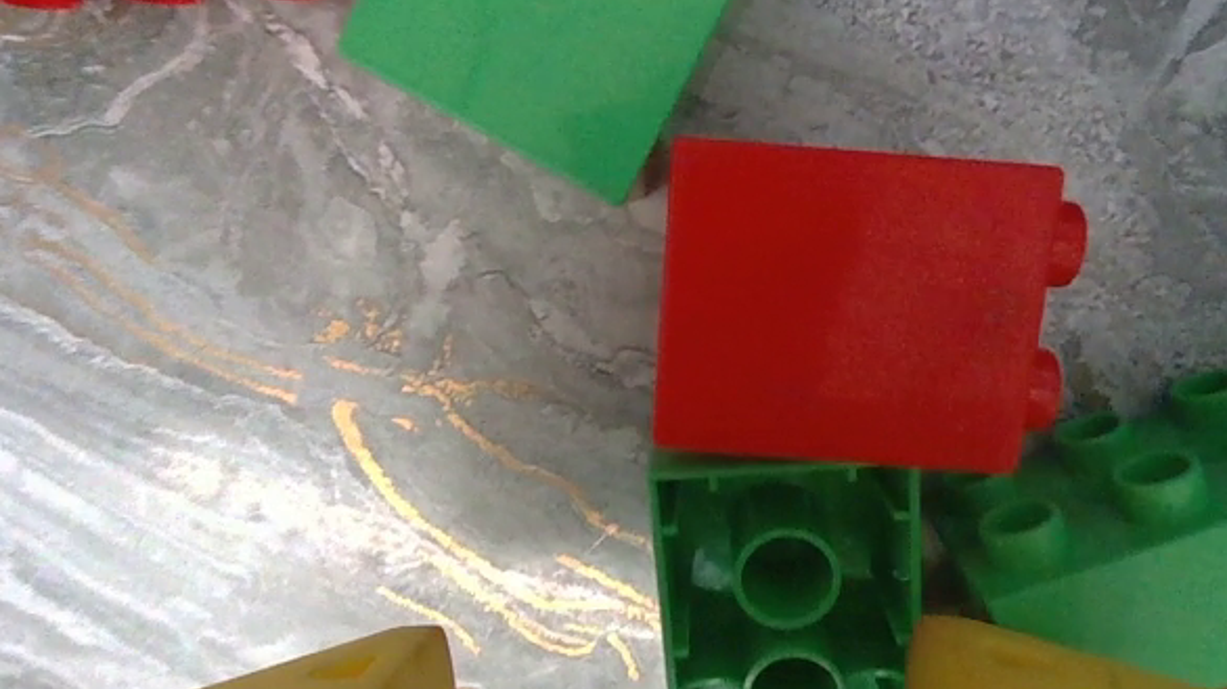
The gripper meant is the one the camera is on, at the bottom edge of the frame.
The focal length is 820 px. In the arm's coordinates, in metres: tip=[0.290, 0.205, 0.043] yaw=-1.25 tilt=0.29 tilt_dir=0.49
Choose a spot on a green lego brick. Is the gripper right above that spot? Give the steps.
Green lego brick: at (792, 687)
Going straight down, the gripper lands at: (684, 629)
Gap right in the image ≈ 0.013 m
Gap up in the image ≈ -0.011 m
Image right, in the arm's axes = (cos(yaw), sin(yaw)) = (cos(-1.25), sin(-1.25)) = (0.315, -0.949)
Image up, in the arm's axes = (-sin(yaw), cos(yaw)) = (0.949, 0.315)
Move = gap right × image right + gap up × image up = 0.013 × (0.315, -0.949) + (-0.011) × (0.949, 0.315) = (-0.006, -0.016) m
Target = tip + move = (0.290, 0.205) + (-0.006, -0.016) = (0.284, 0.189) m
Length of the move = √((-0.006)² + (-0.016)²) = 0.017 m
Lined up (within 0.02 m)? 0.017 < 0.02, so yes
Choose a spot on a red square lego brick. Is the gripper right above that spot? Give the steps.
Red square lego brick: at (849, 310)
Going straight down, the gripper lands at: (684, 629)
Gap right in the image ≈ 0.018 m
Gap up in the image ≈ 0.040 m
Image right, in the arm's axes = (cos(yaw), sin(yaw)) = (cos(-1.25), sin(-1.25)) = (0.315, -0.949)
Image up, in the arm's axes = (-sin(yaw), cos(yaw)) = (0.949, 0.315)
Move = gap right × image right + gap up × image up = 0.018 × (0.315, -0.949) + 0.040 × (0.949, 0.315) = (0.044, -0.004) m
Target = tip + move = (0.290, 0.205) + (0.044, -0.004) = (0.334, 0.201) m
Length of the move = √(0.044² + (-0.004)²) = 0.044 m
Lined up (within 0.02 m)? 0.044 ≥ 0.02, so no
